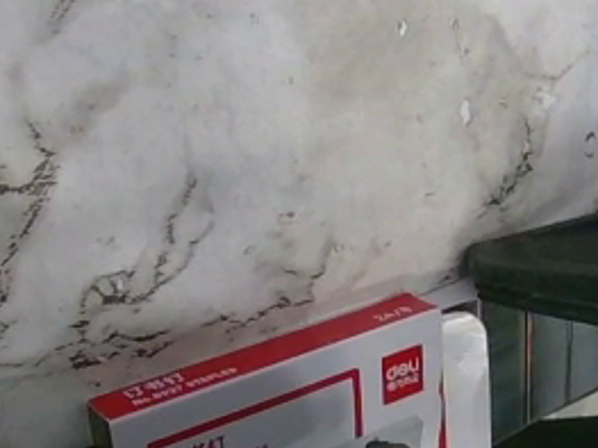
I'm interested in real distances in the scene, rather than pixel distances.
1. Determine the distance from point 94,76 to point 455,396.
0.095 metres
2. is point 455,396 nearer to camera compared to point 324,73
No
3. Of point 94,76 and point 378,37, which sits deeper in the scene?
Point 378,37
